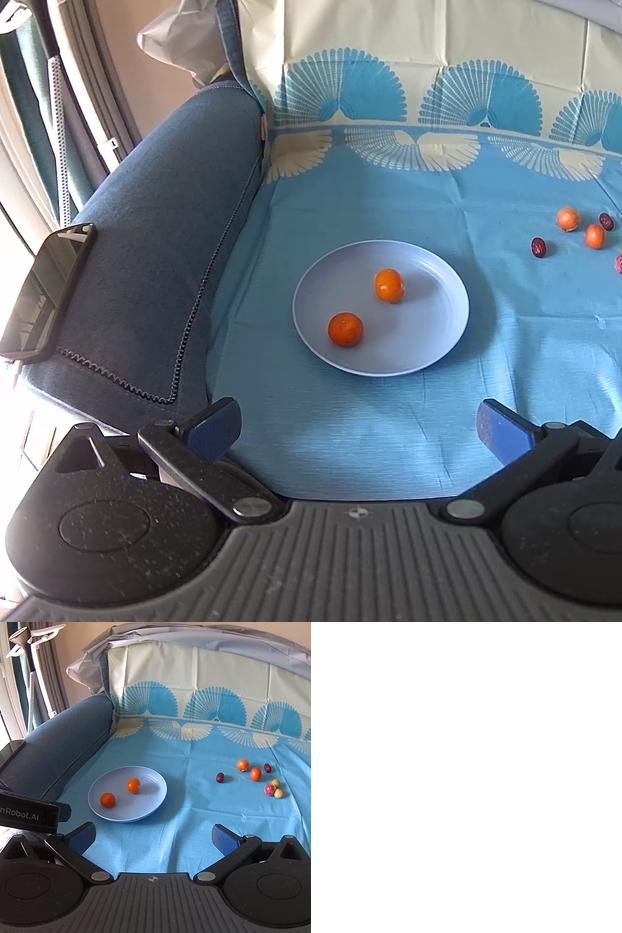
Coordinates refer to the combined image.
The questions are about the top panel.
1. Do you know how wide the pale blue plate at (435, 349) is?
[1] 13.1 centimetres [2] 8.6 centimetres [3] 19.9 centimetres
[3]
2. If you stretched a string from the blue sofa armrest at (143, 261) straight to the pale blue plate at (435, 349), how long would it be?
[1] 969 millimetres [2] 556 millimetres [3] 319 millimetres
[3]
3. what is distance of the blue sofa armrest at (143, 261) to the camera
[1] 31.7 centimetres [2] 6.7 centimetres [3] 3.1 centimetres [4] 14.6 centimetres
[1]
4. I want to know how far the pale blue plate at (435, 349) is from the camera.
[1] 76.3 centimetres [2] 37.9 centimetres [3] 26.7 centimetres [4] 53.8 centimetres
[2]
